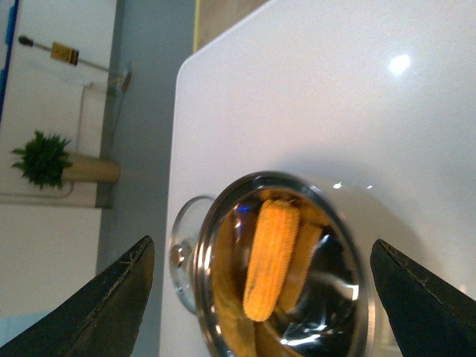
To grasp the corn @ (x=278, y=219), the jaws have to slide right.
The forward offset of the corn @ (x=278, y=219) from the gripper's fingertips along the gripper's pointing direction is 7.8 in.
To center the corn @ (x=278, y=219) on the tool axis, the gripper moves 1.5 in to the right and 5.4 in down.
